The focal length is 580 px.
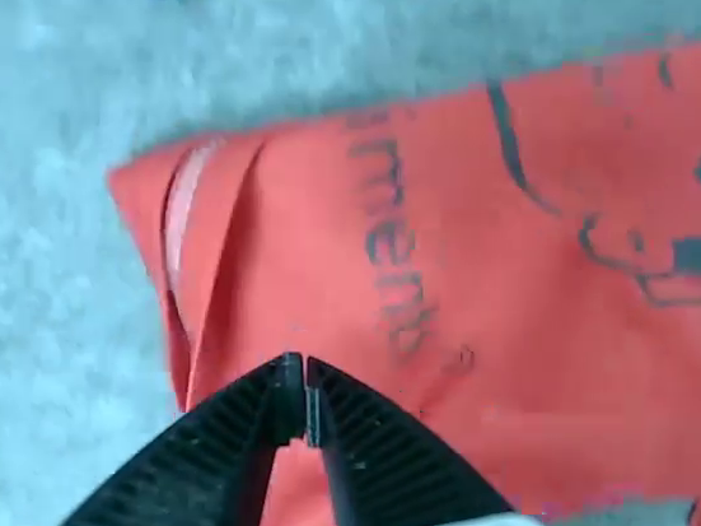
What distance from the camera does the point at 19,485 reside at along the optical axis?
205 mm

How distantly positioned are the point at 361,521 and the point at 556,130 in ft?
0.34

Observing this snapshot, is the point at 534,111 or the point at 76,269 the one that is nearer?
the point at 534,111

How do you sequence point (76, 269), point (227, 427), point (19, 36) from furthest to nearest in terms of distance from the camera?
point (76, 269) > point (19, 36) > point (227, 427)

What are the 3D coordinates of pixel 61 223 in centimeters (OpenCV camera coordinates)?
(-8.0, -1.1, 15.7)

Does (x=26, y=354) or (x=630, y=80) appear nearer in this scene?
(x=630, y=80)

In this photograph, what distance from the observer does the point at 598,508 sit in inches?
8.75

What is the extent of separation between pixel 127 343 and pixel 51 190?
0.05 metres

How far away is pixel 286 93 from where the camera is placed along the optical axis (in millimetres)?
143

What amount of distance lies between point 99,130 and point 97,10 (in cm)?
2.8

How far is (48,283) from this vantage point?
166mm

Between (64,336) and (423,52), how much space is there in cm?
13.3

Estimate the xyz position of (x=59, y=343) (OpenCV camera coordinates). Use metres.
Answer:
(-0.090, 0.025, 0.176)

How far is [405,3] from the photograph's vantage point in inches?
5.28

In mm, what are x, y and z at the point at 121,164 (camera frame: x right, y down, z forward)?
(-60, -26, 149)

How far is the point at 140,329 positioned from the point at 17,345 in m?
0.04

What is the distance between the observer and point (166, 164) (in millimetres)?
143

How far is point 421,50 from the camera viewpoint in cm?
14.0

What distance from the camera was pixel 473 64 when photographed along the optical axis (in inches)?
5.58

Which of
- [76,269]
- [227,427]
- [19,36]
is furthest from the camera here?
[76,269]

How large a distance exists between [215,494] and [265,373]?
3.7 cm

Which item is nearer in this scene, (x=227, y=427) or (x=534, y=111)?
(x=227, y=427)

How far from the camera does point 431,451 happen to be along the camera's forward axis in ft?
0.32
